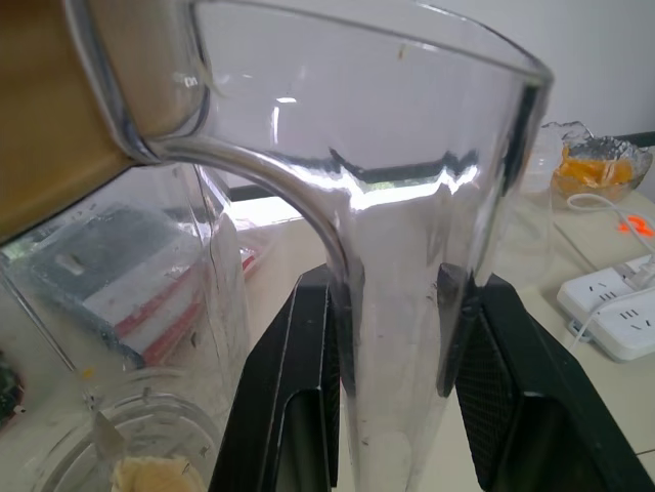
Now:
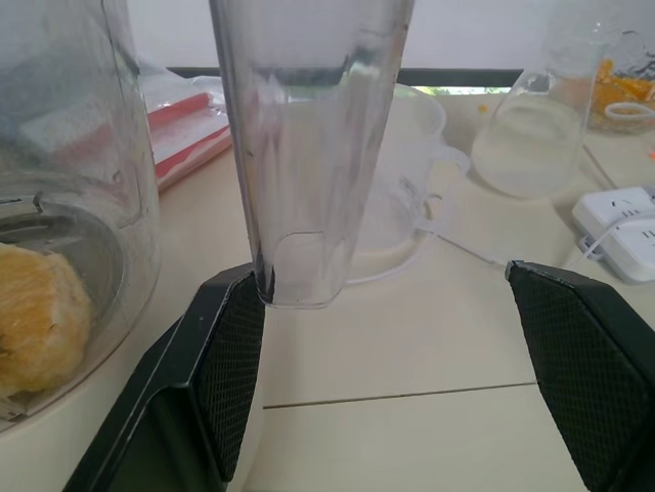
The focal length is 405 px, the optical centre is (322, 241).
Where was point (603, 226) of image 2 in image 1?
[585, 312]
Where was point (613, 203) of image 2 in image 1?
[591, 288]
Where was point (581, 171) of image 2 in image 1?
[559, 254]
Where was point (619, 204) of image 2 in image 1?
[596, 288]
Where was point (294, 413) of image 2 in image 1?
out of view
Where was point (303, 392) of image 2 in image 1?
out of view
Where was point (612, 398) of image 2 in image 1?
on the gripper
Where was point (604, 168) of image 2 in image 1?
[579, 248]
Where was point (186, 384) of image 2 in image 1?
on the gripper
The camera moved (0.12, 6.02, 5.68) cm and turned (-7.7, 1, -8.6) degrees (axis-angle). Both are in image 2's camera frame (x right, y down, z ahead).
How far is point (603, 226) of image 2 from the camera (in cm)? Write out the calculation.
In image 1: (585, 312)
Lens distortion: small
With the camera's turn undone = (585, 312) rotated by (7.7, -1, 8.6) degrees = (561, 293)
Shift in y = 293 - 226 = 67 px
Pixels from centre = 293 - 241 = 52 px
Depth = (focal length · move down - pixels from centre · move ahead) / shift = (405 · 6.02 - 52 · 5.68) / 67 = (2438.1 - 295.36) / 67 = 2142.74 / 67 = 32.0 cm
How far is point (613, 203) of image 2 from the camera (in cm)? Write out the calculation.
In image 1: (591, 288)
Lens distortion: small
With the camera's turn undone = (591, 288) rotated by (7.7, -1, 8.6) degrees = (572, 272)
Shift in y = 272 - 203 = 69 px
Pixels from centre = 272 - 241 = 31 px
Depth = (focal length · move down - pixels from centre · move ahead) / shift = (405 · 6.02 - 31 · 5.68) / 69 = (2438.1 - 176.08) / 69 = 2262.02 / 69 = 32.8 cm
